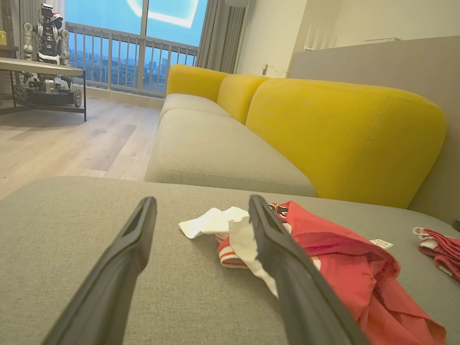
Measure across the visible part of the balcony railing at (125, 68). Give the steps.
Physical size ≈ 83.1 cm
Edges: (122, 89), (132, 33)
Apparent size = √((132 − 122)² + (89 − 33)²) = 57 px
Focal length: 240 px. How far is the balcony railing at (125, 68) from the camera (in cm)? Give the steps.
Distance = focal length × physical size ÷ apparent size = 240 × 83.1 ÷ 57 = 349.9 cm
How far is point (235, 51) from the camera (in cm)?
344.3
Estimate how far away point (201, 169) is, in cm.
71.7
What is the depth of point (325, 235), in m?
0.289
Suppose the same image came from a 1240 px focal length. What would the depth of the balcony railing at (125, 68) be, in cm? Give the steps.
Distance = focal length × physical size ÷ apparent size = 1240 × 83.1 ÷ 57 = 1807.8 cm
